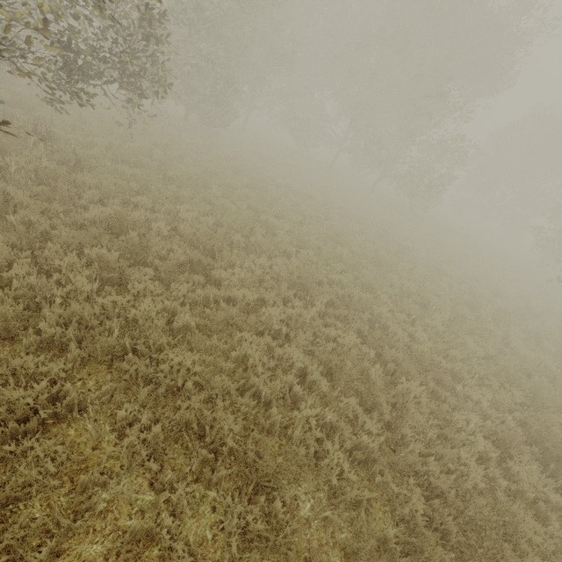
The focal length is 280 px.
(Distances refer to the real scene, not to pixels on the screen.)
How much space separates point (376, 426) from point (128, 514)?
3555 mm

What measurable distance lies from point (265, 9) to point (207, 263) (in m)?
17.4

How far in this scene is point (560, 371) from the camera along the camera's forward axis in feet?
28.2

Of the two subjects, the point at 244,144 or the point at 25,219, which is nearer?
the point at 25,219

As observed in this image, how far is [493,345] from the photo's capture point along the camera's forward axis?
8.48m

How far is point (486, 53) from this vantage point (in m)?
18.5

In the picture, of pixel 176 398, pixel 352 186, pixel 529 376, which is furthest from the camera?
pixel 352 186

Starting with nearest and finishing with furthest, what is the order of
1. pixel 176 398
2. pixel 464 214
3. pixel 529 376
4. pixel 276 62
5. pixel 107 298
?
pixel 176 398
pixel 107 298
pixel 529 376
pixel 276 62
pixel 464 214

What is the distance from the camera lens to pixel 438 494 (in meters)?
4.38

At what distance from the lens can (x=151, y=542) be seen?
2.86 meters

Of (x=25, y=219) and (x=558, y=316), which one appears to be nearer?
(x=25, y=219)

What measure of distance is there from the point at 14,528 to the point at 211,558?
1.81m

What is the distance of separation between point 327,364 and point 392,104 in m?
24.1

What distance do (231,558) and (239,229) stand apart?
7.45m

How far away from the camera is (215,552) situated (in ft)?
9.73

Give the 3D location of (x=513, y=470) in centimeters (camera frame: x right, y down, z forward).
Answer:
(406, 331, 491)

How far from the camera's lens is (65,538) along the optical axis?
106 inches

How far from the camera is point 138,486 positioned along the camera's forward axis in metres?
3.03

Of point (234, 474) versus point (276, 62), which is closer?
point (234, 474)

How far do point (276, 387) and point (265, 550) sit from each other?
1944mm

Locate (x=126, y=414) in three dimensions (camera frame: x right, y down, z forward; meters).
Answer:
(-1.94, 1.67, 3.52)

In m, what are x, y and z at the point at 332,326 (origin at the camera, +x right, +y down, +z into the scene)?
(1.18, 1.04, 6.46)

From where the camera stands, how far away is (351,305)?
720 centimetres
